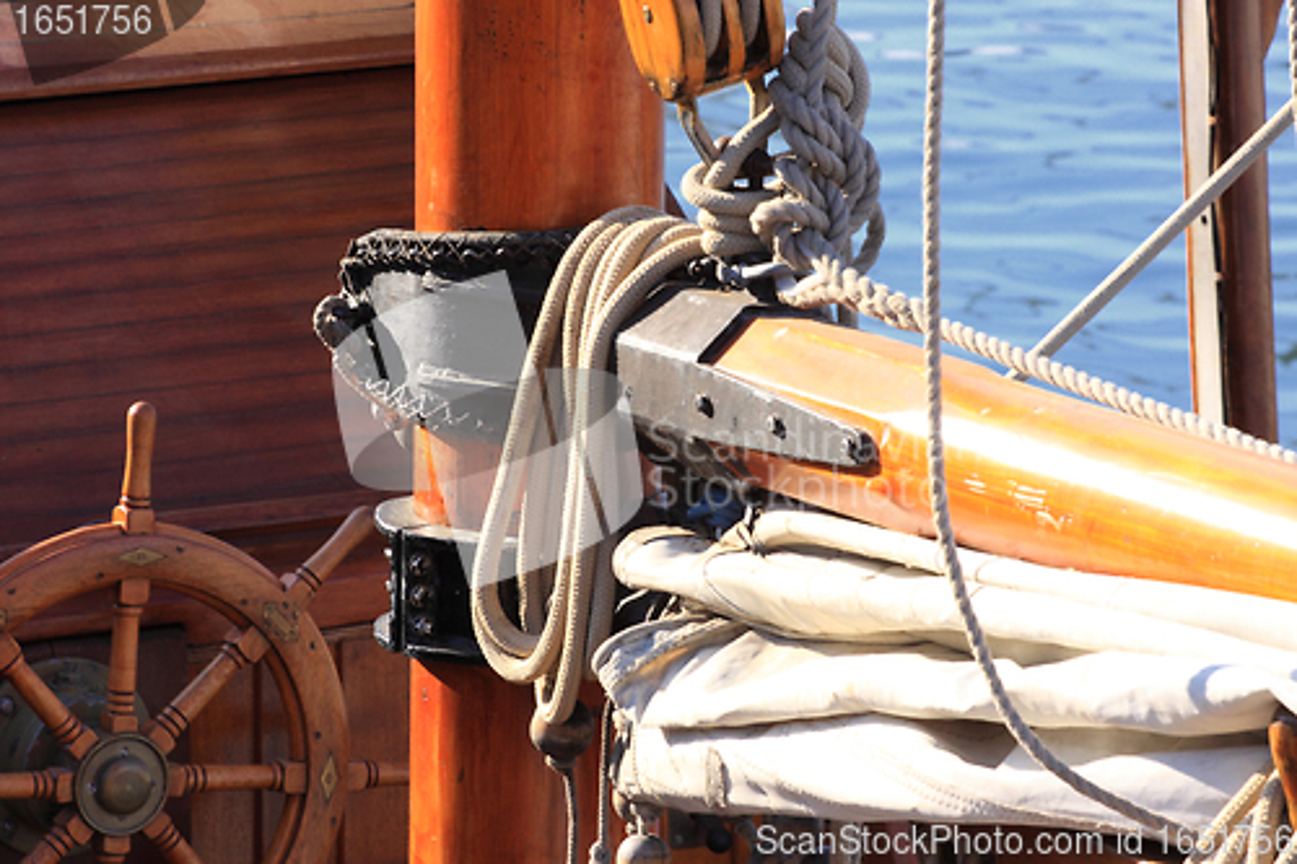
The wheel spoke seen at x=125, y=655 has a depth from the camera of 3.0 m.
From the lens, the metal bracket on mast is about 1.9 m away.
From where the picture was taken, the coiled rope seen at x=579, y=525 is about 2.0 m away.
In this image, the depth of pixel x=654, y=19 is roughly 1.9 m.
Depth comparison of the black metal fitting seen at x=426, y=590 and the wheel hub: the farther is the wheel hub.
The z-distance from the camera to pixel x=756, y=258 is 2.0 m.
